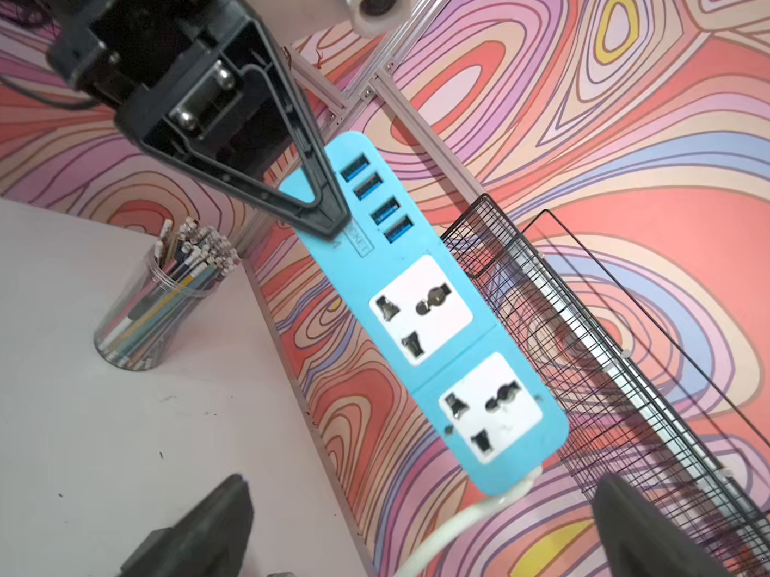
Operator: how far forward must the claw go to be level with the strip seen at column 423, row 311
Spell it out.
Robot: Seventy-nine millimetres
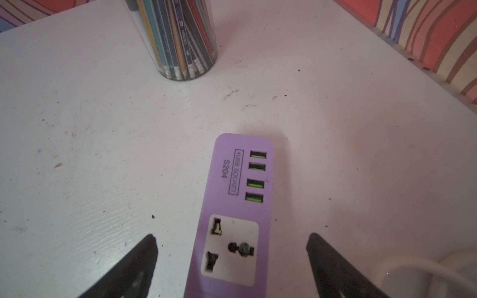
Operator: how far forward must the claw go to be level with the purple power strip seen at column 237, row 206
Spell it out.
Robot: Twenty-seven millimetres
